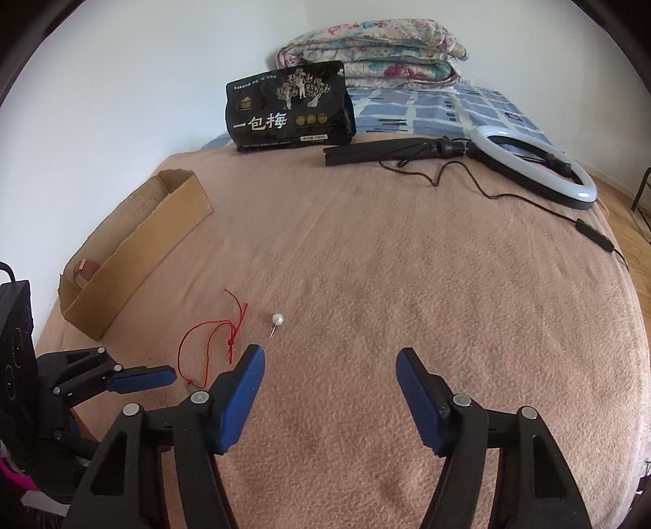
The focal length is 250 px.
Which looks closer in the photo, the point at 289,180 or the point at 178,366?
the point at 178,366

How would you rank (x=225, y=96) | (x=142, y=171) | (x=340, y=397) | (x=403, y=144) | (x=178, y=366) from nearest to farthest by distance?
(x=340, y=397), (x=178, y=366), (x=403, y=144), (x=142, y=171), (x=225, y=96)

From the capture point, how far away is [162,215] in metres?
0.248

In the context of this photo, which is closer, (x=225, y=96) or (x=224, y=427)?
(x=224, y=427)

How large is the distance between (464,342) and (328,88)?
39.9 cm

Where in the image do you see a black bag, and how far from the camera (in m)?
[291, 106], 0.347 m

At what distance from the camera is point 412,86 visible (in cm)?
69.5

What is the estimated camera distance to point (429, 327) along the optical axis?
0.166m

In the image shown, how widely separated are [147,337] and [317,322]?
0.180 metres

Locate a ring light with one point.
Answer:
[537,163]

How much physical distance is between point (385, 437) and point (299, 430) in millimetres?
54

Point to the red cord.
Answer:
(230, 342)

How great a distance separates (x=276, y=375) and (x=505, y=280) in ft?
0.656

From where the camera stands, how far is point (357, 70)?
2.302 feet

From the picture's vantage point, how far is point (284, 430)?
0.140 m

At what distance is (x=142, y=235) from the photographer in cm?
23.3

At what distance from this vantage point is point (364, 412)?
139mm

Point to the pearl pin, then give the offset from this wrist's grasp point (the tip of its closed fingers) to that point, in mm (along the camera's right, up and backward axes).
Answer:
(277,320), offset (-40, 7, -59)

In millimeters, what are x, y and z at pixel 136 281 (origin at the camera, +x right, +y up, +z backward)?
(-239, 2, -247)

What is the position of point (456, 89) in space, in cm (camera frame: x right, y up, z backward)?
(55.0, 82.3, -72.1)

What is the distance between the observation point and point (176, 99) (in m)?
0.484

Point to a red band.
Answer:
(86, 267)

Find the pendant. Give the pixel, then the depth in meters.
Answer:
(190, 384), 0.167 meters
